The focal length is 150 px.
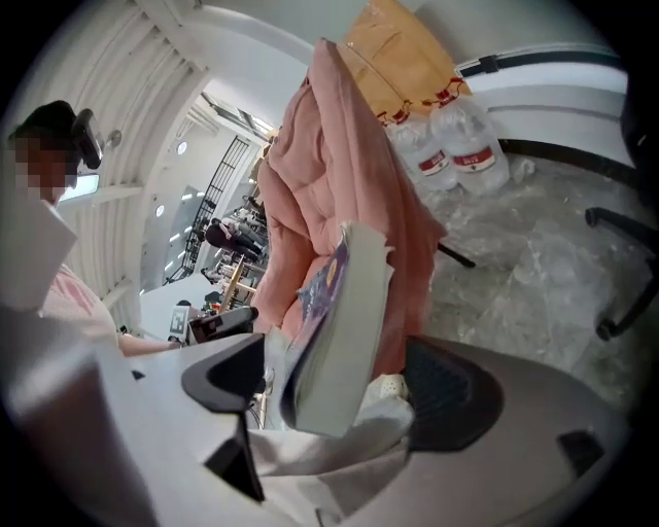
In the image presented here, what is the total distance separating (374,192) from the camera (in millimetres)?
165

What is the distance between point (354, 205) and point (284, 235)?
46.7cm

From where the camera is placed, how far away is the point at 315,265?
0.59 m

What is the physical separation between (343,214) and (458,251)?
63.4 cm

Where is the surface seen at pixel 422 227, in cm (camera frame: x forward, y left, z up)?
(26.9, -17.5, 6.4)

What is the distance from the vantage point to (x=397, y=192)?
0.18m

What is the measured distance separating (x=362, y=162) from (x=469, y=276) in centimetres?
61.9

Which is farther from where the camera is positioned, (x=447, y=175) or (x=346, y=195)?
(x=447, y=175)

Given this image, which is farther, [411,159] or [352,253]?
[411,159]

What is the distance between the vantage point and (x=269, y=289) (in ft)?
1.82

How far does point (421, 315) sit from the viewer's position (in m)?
0.31

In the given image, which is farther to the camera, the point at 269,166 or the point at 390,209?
the point at 269,166

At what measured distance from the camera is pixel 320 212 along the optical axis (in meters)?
0.51

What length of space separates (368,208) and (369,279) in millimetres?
86

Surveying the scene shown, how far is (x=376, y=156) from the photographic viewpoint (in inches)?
6.49

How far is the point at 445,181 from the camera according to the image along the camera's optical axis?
0.65m

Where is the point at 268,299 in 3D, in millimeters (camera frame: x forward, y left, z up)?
(552, 236, -141)

